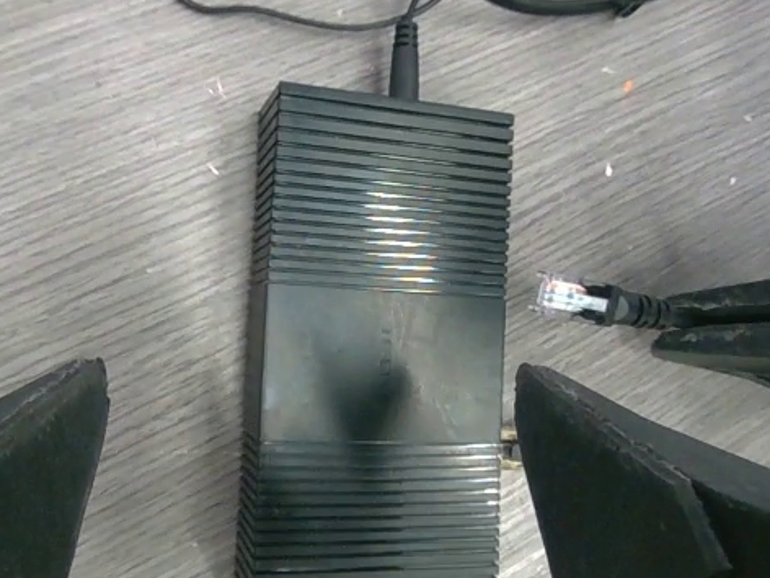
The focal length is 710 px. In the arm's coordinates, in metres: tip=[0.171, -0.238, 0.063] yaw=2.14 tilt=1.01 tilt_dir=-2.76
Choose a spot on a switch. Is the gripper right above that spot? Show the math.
Switch: at (377, 376)
Where the gripper would land: (285, 381)
Error right in the picture ~ 0.024 m
Error up in the picture ~ 0.001 m
Picture right, in the arm's axes = (cos(yaw), sin(yaw)) = (cos(2.14), sin(2.14)) = (-0.539, 0.842)
Picture up, in the arm's axes = (-sin(yaw), cos(yaw)) = (-0.842, -0.539)
Move = error right * picture right + error up * picture up = 0.024 * (-0.539, 0.842) + 0.001 * (-0.842, -0.539) = (-0.014, 0.020) m
Target = tip + move = (0.171, -0.238) + (-0.014, 0.020) = (0.157, -0.218) m
Length of the move = sqrt((-0.014)**2 + 0.020**2) = 0.024 m
Lined up (within 0.02 m)? 0.024 >= 0.02, so no
